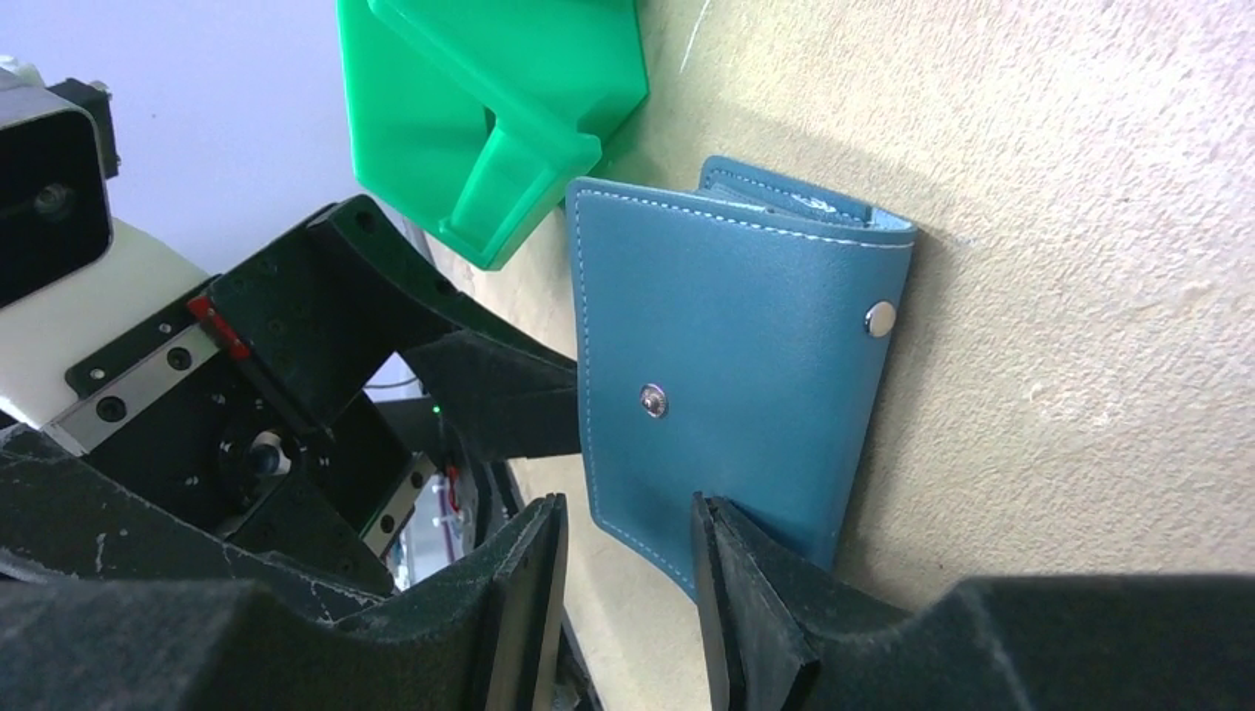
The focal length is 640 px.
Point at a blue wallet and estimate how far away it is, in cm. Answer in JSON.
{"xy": [739, 277], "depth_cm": 12.2}
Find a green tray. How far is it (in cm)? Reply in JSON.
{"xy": [495, 85], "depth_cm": 16.8}
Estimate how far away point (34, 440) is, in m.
0.119
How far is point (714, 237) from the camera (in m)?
0.123
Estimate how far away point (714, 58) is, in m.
0.166
